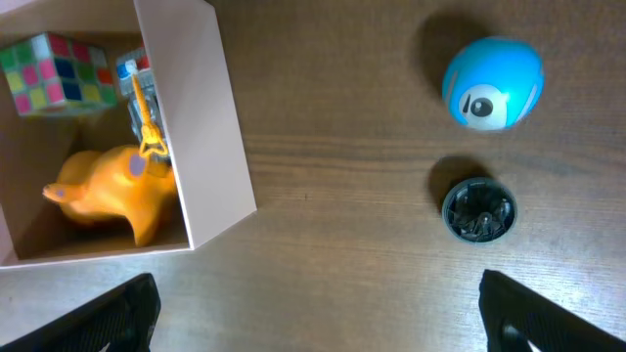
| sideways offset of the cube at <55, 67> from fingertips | left: 0.214 meters |
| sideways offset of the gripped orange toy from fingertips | left: 0.144 meters |
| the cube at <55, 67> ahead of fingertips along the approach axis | 0.201 meters |
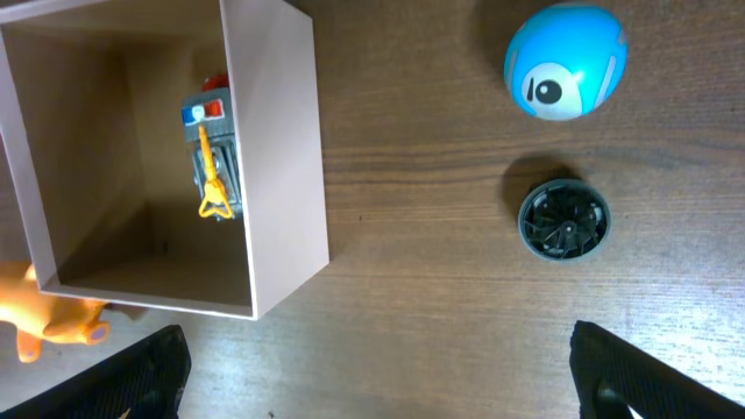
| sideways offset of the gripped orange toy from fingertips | left: 0.290 meters |
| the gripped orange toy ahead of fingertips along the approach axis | 0.197 meters |
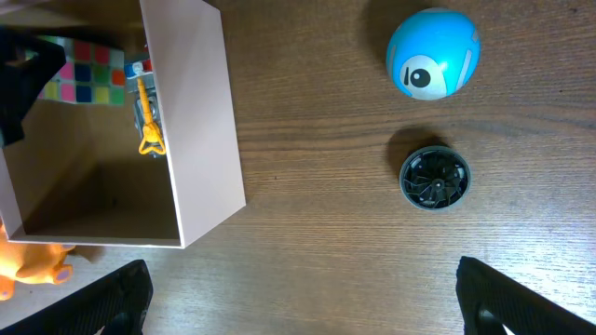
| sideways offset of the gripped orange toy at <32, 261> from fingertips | left: 0.300 meters |
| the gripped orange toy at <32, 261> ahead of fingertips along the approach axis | 0.190 meters |
